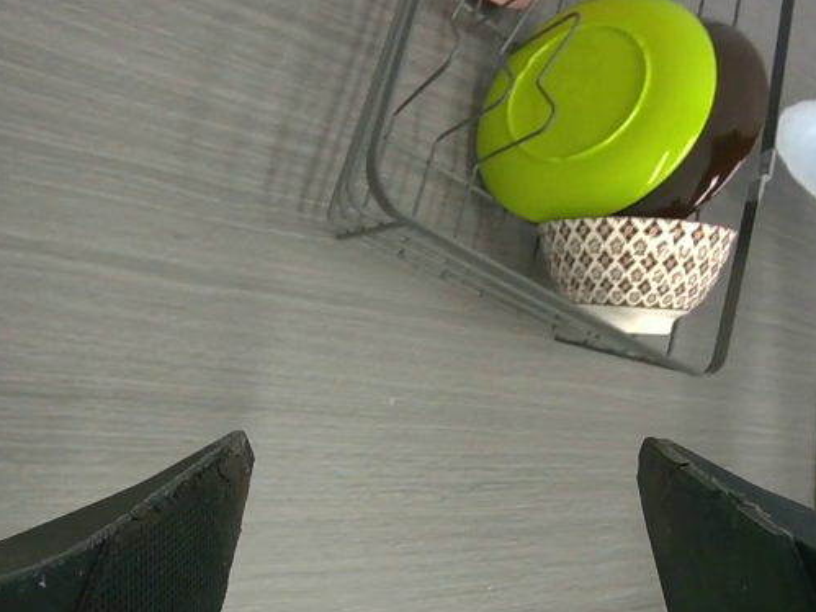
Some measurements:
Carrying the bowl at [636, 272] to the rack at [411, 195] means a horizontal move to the left in the frame.
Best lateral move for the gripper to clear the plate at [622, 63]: left.
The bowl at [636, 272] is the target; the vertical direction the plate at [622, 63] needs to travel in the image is down.
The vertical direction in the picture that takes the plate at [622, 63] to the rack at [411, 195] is down.
